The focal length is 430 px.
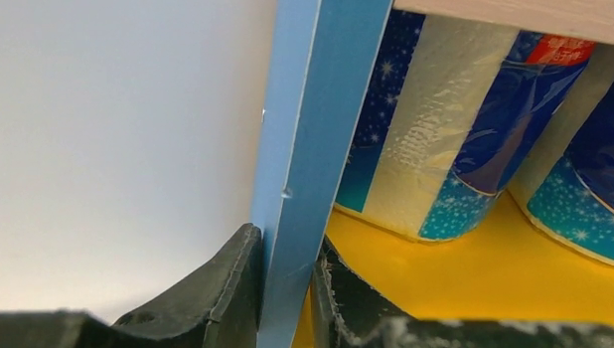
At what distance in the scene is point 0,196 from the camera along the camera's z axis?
0.955ft

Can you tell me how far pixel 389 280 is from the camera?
0.579ft

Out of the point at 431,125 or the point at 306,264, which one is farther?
the point at 431,125

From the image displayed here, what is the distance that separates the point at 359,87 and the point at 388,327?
4.9 cm

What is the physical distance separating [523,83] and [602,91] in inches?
2.31

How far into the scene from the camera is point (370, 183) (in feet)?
0.582

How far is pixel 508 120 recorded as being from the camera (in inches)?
5.97

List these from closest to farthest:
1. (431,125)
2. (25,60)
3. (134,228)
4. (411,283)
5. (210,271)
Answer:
(210,271), (431,125), (411,283), (25,60), (134,228)

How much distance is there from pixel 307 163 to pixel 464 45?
7.6 cm

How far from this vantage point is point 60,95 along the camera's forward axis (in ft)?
0.845

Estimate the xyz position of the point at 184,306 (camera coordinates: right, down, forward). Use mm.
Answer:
(-23, 25, 79)

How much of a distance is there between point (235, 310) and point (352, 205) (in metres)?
0.115

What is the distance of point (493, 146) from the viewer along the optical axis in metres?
0.160

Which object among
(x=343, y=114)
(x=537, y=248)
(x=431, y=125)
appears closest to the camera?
(x=343, y=114)

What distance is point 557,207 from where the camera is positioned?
0.204m

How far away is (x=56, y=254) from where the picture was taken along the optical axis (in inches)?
13.46

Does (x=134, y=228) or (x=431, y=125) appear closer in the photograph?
(x=431, y=125)

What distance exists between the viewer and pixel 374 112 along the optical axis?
0.155 meters

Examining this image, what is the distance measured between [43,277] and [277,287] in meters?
0.334

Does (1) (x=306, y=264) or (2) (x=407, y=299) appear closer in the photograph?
(1) (x=306, y=264)

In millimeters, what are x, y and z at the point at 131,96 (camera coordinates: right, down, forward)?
(-106, -46, 259)

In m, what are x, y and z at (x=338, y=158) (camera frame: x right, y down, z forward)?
(0.006, -0.003, 0.084)

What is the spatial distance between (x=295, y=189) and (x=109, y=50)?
0.201 metres
